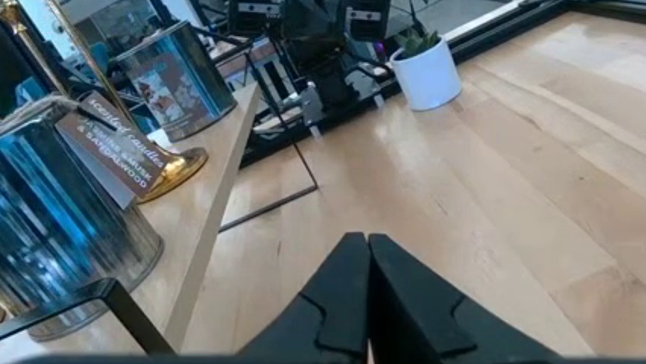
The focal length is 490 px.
Input: how far away is the point at <407, 316> from the point at <301, 203>
Measure in mm. A rough figure will do.
Output: 510 millimeters
Input: how far away is the point at <534, 156> from the point at <308, 222>
Measure in mm. A rough figure will do.
Output: 235 millimeters
Input: how far away is the point at <443, 50> from the point at <410, 345>
Measure in mm. A rough figure will do.
Output: 591 millimeters
